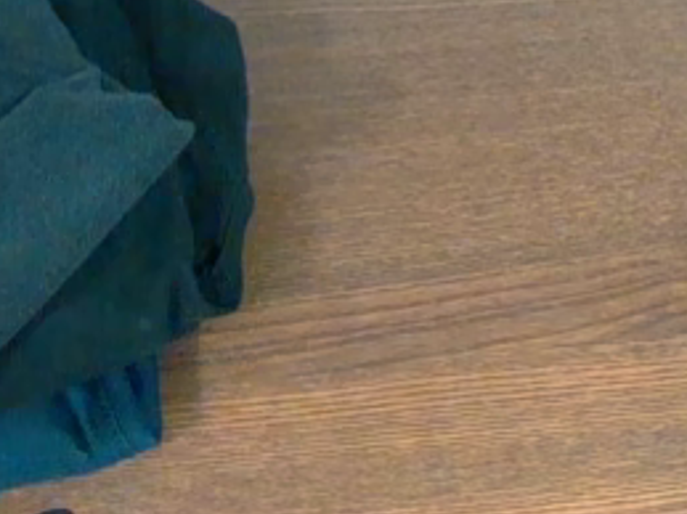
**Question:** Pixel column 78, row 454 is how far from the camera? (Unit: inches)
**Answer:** 11.9 in

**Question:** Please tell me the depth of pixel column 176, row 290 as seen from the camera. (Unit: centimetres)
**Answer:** 29.0 cm

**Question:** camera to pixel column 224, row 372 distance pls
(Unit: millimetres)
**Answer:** 322 mm

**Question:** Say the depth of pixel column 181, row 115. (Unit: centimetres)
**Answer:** 32.9 cm

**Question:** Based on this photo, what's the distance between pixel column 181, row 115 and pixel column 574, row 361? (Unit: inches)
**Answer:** 6.6 in

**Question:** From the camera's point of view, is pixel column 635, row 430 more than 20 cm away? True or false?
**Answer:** True

